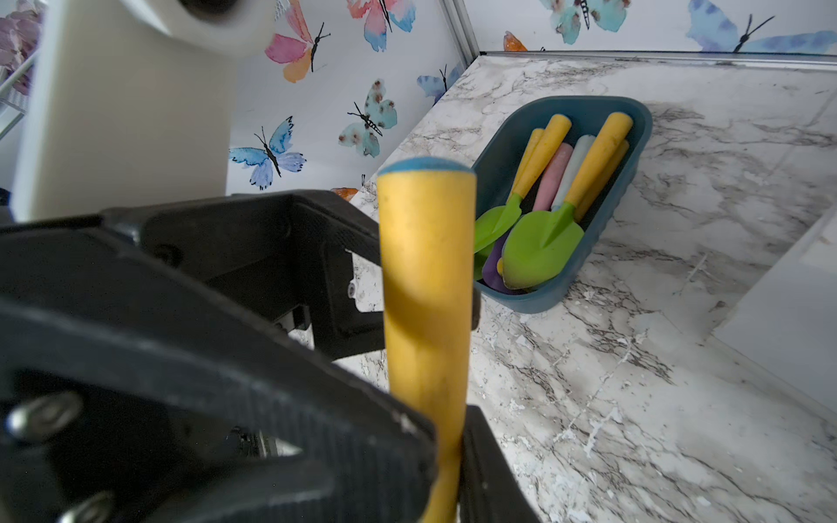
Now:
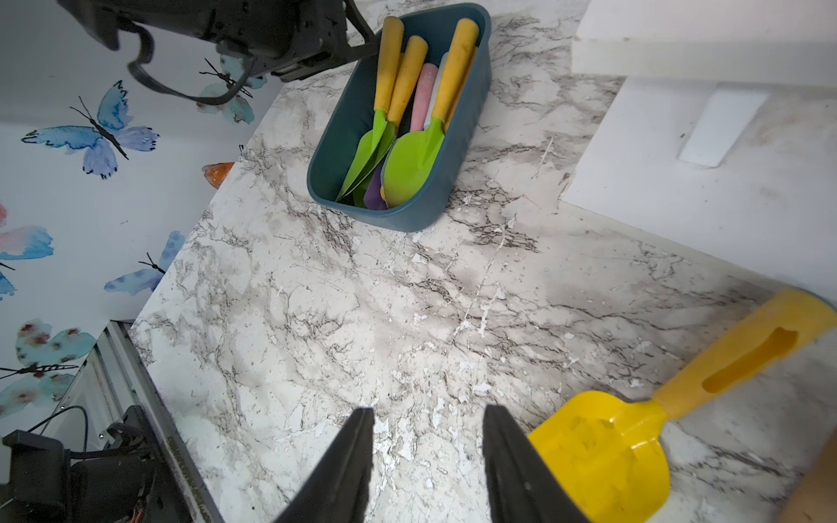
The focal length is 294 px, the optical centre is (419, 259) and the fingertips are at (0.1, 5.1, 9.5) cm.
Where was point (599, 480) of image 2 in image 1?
out of view
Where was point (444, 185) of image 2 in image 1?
[568, 276]
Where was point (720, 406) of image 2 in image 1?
out of view
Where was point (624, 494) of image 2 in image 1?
out of view
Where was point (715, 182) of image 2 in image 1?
out of view
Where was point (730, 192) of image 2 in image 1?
out of view
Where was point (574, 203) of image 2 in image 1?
[729, 343]
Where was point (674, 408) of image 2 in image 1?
out of view
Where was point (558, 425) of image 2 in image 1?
out of view
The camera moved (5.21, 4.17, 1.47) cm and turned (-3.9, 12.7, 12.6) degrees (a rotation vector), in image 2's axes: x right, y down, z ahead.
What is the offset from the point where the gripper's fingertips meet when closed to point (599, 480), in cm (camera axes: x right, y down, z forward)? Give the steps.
Match in image 1: out of view, so can't triangulate
Depth by eye ≈ 19.7 cm
Right of the camera ≈ 12.0 cm
Down from the camera ≈ 13.9 cm
From the fingertips = (right, down, depth) − fingertips = (12.0, 13.9, 19.7) − (0.1, 5.1, 9.5) = (11.9, 8.8, 10.2) cm
Would the fingertips close on that exact spot? no
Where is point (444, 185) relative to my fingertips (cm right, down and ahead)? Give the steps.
Match in image 1: (568, 276)
Lens distortion: small
Without the rotation = (568, 276) rotated by (3.9, -12.7, -12.6) degrees = (492, 232)
Disparity in x = 492 − 444 = 48 px
Pixels from centre = 492 − 419 = 73 px
Depth = (focal length × move right − pixels from centre × move ahead) / disparity = (294 × 5.21 − 73 × 1.47) / 48 = (1531.74 − 107.31) / 48 = 1424.43 / 48 = 29.7 cm
Right of the camera ≈ 2.5 cm
Down from the camera ≈ -6.9 cm
From the fingertips = (right, down, depth) − fingertips = (2.5, -6.9, 29.7) − (0.1, 5.1, 9.5) = (2.4, -12.0, 20.2) cm
Would the fingertips close on that exact spot? no
